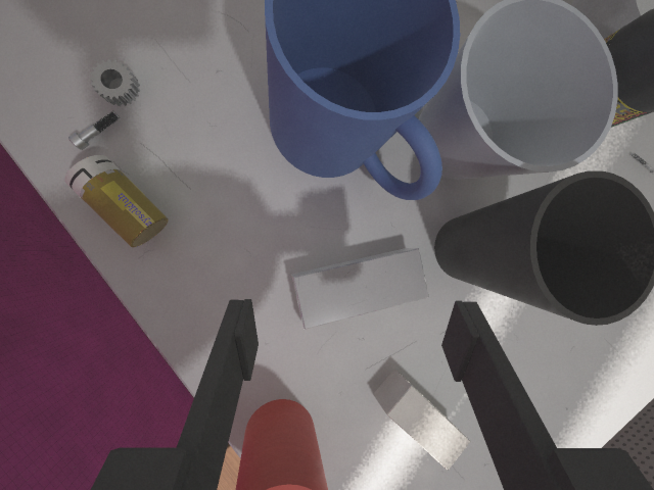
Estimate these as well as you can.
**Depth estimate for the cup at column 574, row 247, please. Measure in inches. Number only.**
7.1

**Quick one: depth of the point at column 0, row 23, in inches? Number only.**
7.8

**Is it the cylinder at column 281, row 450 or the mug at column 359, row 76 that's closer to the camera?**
cylinder

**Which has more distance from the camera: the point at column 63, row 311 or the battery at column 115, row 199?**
point at column 63, row 311

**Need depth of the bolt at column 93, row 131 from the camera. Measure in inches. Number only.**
7.8

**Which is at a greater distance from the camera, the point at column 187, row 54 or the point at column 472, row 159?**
point at column 187, row 54

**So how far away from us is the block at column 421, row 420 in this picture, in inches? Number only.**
8.0

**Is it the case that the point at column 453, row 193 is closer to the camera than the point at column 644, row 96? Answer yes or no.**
No

